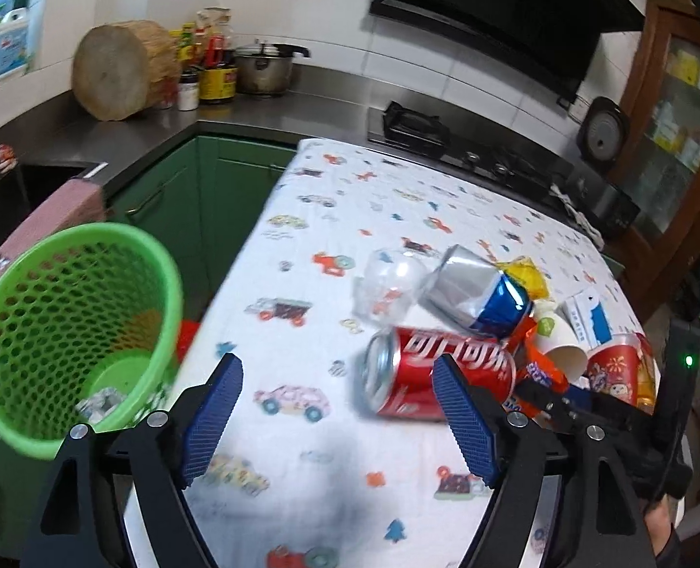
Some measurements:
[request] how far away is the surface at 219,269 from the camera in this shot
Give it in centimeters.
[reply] Roughly 97.1 centimeters.
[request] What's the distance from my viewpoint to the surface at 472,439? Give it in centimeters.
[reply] Roughly 8.0 centimeters.
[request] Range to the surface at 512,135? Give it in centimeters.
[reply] Roughly 104.0 centimeters.
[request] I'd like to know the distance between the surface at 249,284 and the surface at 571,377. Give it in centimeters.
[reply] Roughly 35.4 centimeters.
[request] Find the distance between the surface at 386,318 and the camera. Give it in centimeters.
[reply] Roughly 29.1 centimeters.
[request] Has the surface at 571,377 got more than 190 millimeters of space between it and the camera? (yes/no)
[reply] Yes.
